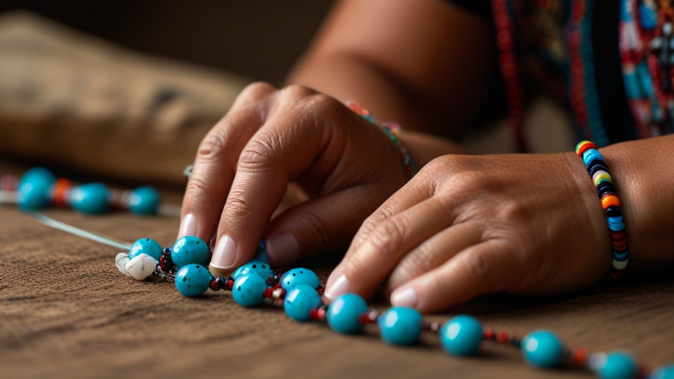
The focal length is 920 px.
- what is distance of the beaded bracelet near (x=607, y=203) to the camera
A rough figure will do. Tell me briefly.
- The beaded bracelet near (x=607, y=203) lies at roughly 15 in from the camera.
